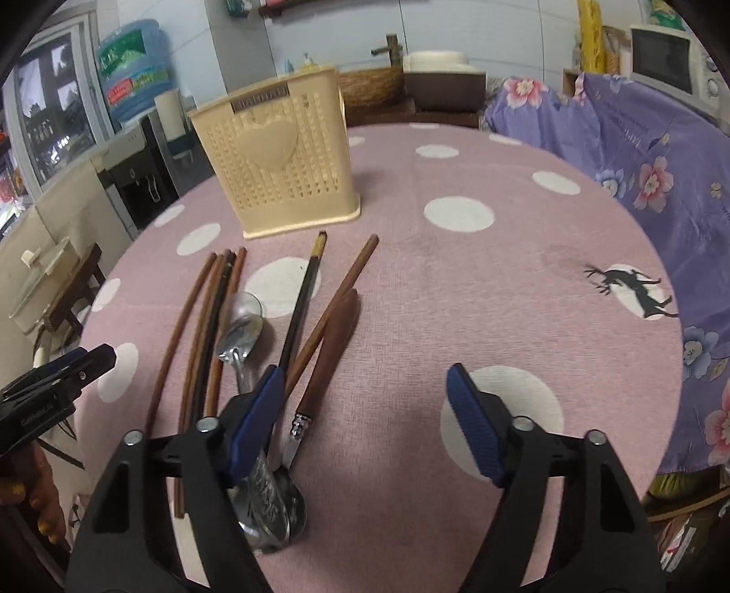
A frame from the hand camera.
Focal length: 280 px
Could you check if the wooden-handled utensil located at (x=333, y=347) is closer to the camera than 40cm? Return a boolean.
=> True
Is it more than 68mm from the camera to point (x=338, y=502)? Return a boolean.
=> True
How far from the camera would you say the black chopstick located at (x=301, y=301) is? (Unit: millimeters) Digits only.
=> 205
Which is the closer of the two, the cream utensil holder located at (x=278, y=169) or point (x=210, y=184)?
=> cream utensil holder located at (x=278, y=169)
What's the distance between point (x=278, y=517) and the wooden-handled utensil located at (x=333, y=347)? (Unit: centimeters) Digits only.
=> 10.5
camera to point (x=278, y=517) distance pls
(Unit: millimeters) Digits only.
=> 97
